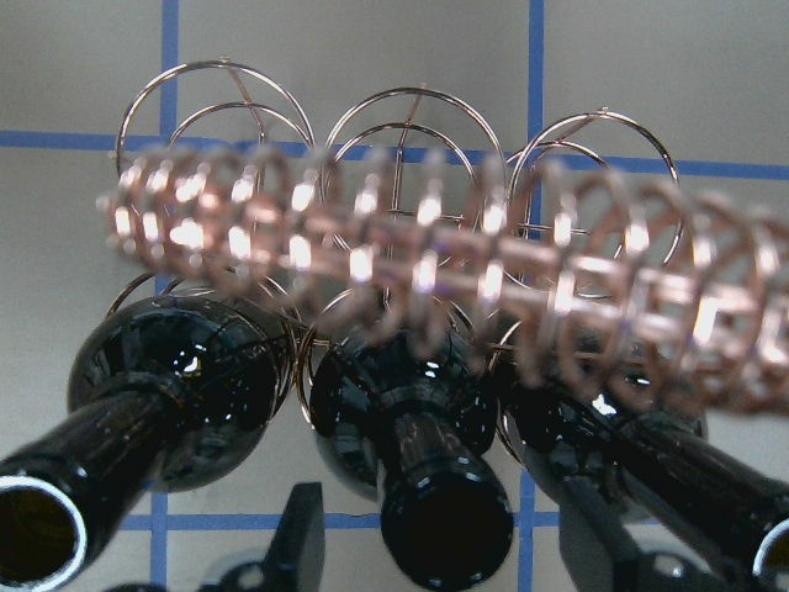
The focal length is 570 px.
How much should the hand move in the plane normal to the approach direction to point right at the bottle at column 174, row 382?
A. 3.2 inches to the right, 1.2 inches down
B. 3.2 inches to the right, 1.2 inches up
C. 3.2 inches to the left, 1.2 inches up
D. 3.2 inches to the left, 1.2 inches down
C
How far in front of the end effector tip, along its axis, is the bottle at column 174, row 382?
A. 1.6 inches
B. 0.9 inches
B
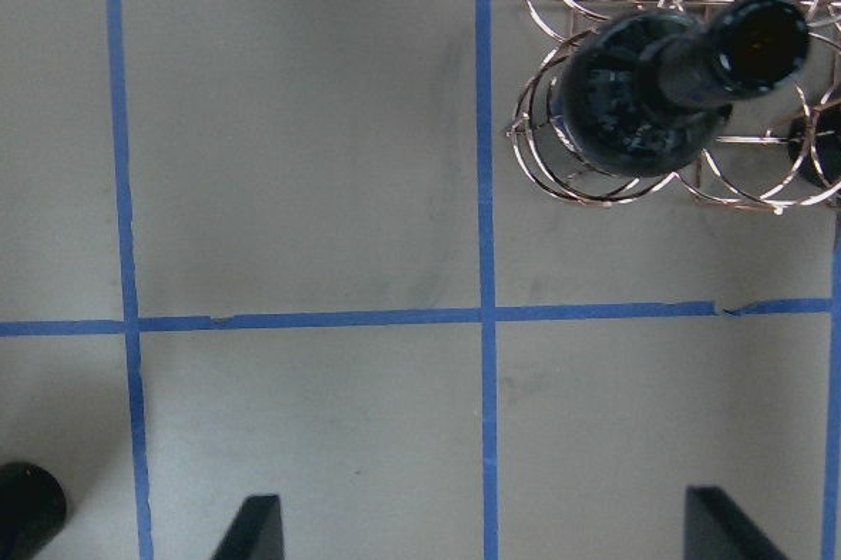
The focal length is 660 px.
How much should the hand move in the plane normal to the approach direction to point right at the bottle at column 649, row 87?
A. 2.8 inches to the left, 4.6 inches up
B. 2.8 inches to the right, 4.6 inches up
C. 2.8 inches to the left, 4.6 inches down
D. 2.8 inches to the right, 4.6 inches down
B
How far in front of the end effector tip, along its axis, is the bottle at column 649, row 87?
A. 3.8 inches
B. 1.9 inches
A
